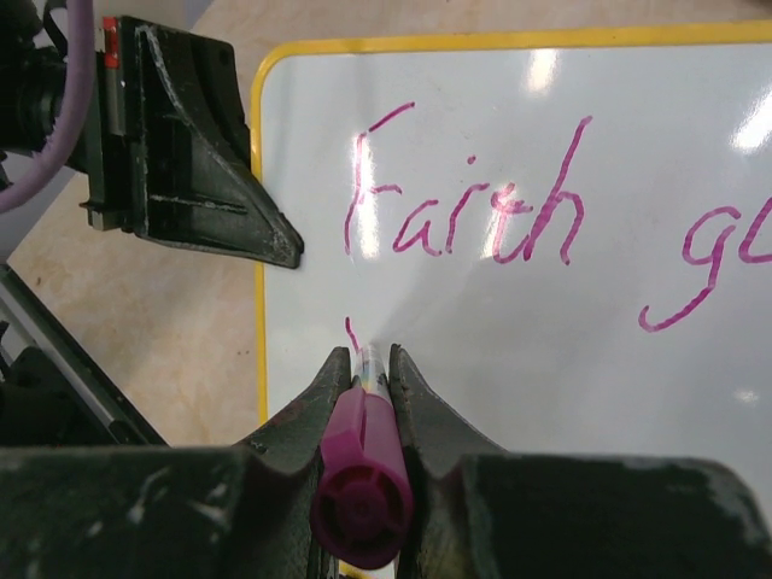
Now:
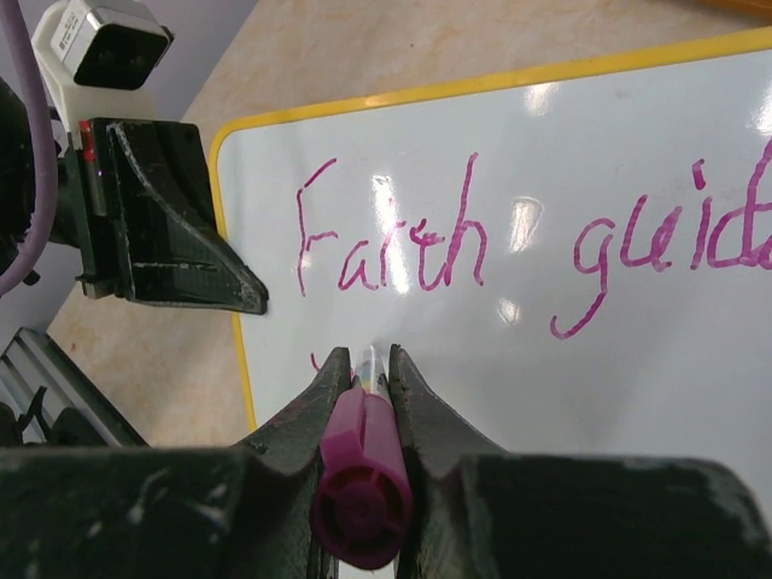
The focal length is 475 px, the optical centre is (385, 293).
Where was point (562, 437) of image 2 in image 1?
[630, 434]
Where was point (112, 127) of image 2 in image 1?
[143, 30]
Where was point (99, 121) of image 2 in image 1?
[127, 20]
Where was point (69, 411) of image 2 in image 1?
[31, 351]
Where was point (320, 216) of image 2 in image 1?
[382, 166]
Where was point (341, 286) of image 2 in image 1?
[396, 247]
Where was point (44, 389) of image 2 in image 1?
[5, 325]
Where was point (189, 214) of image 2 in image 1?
[222, 146]
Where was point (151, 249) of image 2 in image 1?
[169, 181]
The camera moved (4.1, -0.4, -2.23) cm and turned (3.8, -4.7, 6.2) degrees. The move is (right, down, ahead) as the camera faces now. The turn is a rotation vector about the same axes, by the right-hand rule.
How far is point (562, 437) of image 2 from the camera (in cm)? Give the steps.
Same point in image 1: (630, 434)
Lens distortion: small
Corrected for the turn = (630, 434) rotated by (-3.8, 4.7, -6.2) degrees = (704, 445)
Parallax in x = 704 - 562 = 142 px
Pixels from centre = 704 - 385 = 319 px
Depth = (focal length * move right - pixels from centre * move ahead) / parallax = (475 * 4.1 - 319 * (-2.23)) / 142 = (1947.5 - (-711.37)) / 142 = 2658.87 / 142 = 18.7 cm
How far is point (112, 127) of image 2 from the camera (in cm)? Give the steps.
Same point in image 1: (143, 30)
Lens distortion: small
Corrected for the turn = (143, 30) rotated by (-3.8, 4.7, -6.2) degrees = (174, 102)
Parallax in x = 174 - 112 = 62 px
Pixels from centre = 174 - 385 = -211 px
Depth = (focal length * move right - pixels from centre * move ahead) / parallax = (475 * 4.1 - (-211) * (-2.23)) / 62 = (1947.5 - 470.53) / 62 = 1476.97 / 62 = 23.8 cm
